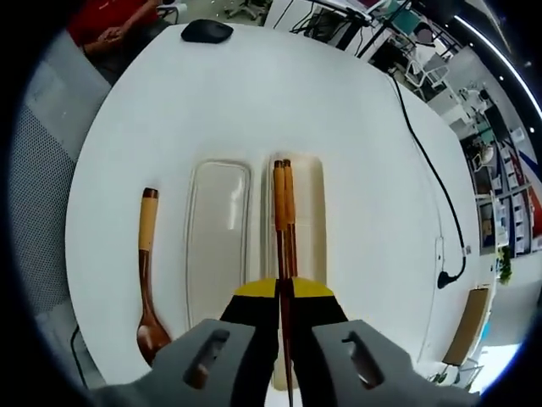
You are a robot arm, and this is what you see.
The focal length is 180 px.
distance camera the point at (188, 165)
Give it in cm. Close to 15.2 cm.
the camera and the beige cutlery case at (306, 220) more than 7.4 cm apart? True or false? true
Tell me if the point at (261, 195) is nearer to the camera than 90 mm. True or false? false
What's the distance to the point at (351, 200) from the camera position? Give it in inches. Roughly 7.7 in from the viewpoint.
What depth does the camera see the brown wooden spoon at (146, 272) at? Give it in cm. About 11.2 cm.
